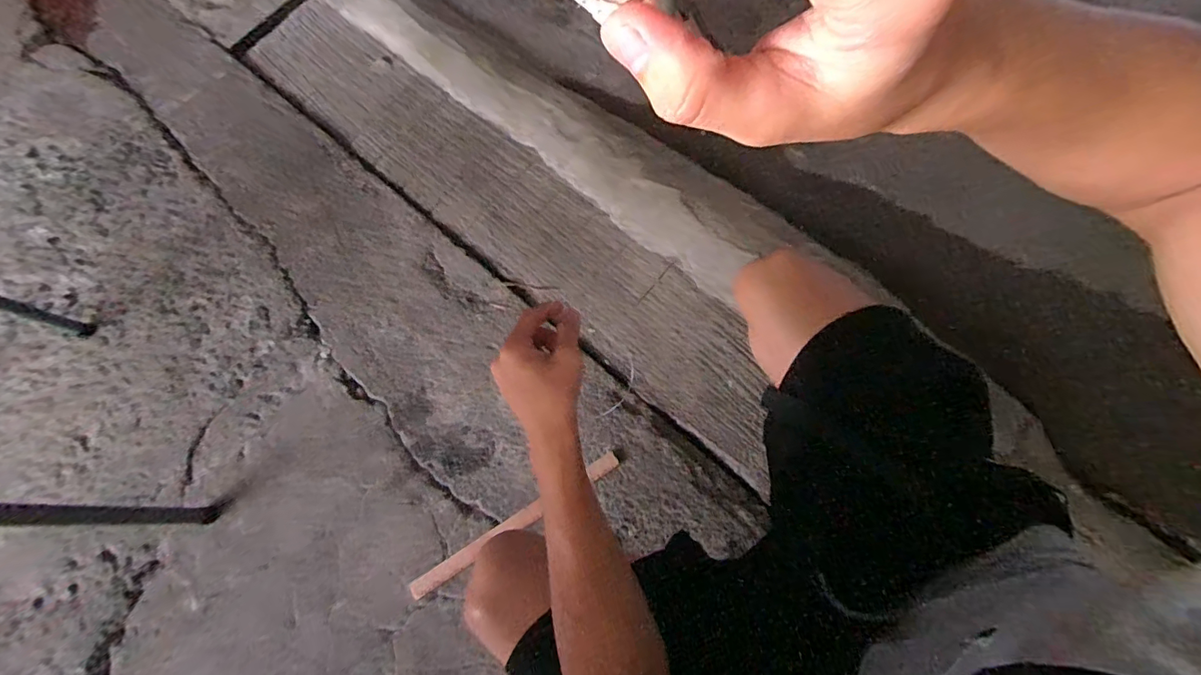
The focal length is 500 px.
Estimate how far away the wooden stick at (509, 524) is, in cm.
77.8
